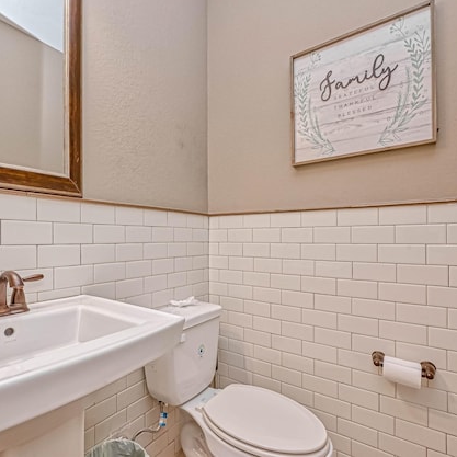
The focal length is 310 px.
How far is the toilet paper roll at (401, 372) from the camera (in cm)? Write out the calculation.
Edges: (382, 368), (421, 377)
True size ≈ 14.7 cm
Size in pixels = sqrt((421 - 382)^2 + (377 - 368)^2) = 40 px
Depth = focal length * true size / size in pixels = 310 * 14.7 / 40 = 113.9 cm
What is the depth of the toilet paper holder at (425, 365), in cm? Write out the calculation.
Edges: (371, 355), (436, 372)
True size ≈ 24.3 cm
Size in pixels = sqrt((436 - 371)^2 + (372 - 355)^2) = 67 px
Depth = focal length * true size / size in pixels = 310 * 24.3 / 67 = 112.4 cm
